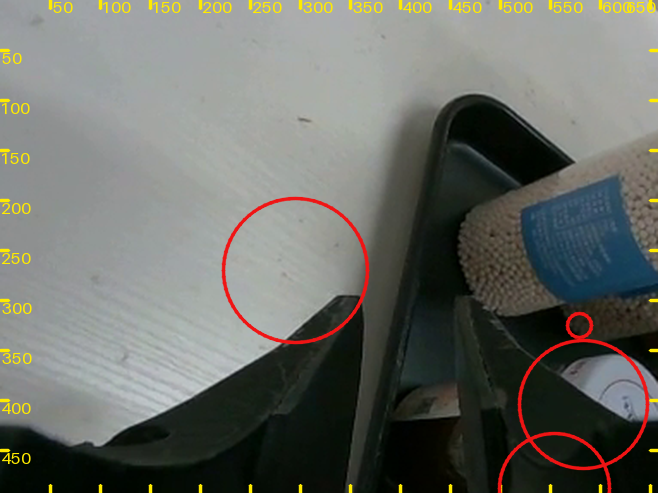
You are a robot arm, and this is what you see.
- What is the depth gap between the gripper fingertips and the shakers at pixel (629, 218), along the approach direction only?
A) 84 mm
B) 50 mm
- A
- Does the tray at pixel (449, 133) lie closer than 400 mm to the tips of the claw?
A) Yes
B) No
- A
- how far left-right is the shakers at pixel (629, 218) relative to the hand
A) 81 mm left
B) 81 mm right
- B
